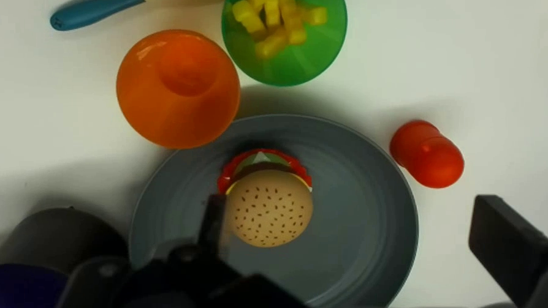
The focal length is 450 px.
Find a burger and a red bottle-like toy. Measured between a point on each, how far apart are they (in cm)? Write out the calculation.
Burger: pixel (269, 209), depth ≈ 33.4 cm
Red bottle-like toy: pixel (428, 154), depth ≈ 34.6 cm
Gap across the image ≈ 12.9 cm
Depth gap = 34.6 - 33.4 = 1.2 cm
Total distance = √(gap across the image² + depth gap²) = √(12.9² + 1.2²) = 13.0 cm
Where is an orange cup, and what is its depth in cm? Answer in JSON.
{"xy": [178, 89], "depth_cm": 36.2}
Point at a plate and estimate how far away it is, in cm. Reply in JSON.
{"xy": [357, 175], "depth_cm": 39.9}
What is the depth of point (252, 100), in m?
0.37
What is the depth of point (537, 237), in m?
0.13
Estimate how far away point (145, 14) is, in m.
0.34
